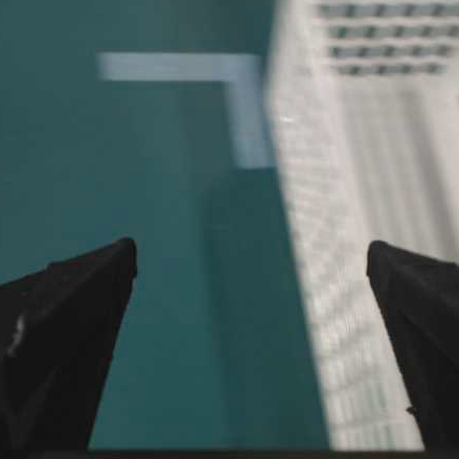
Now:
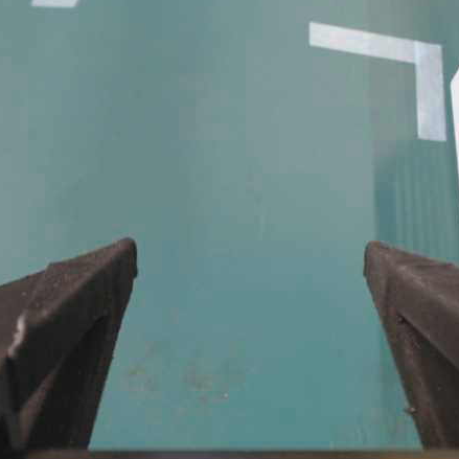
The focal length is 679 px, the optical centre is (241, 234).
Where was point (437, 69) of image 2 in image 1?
[252, 84]
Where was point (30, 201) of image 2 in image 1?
out of view
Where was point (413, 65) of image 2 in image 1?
[225, 84]
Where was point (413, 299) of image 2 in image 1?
on the gripper
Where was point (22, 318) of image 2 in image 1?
on the gripper
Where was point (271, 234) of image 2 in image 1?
hidden
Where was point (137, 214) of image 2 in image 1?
out of view
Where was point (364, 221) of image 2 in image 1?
[187, 275]
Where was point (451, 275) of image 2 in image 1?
on the gripper
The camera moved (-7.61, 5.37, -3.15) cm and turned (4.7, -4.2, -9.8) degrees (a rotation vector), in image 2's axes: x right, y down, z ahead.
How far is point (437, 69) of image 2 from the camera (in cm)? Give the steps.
Match in image 1: (252, 84)
Lens distortion: small
Corrected for the turn = (252, 84) rotated by (-4.7, 4.2, 9.8) degrees = (322, 149)
Parallax in x = 322 - 437 = -115 px
Pixels from centre = 322 - 241 = 81 px
Depth = (focal length * move right - pixels from centre * move ahead) / parallax = (679 * (-7.61) - 81 * (-3.15)) / (-115) = (-5167.19 - (-255.15)) / (-115) = -4912.04 / (-115) = 42.7 cm
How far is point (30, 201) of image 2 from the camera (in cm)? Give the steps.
Match in image 1: out of view, so can't triangulate
Estimated depth: about 35.0 cm
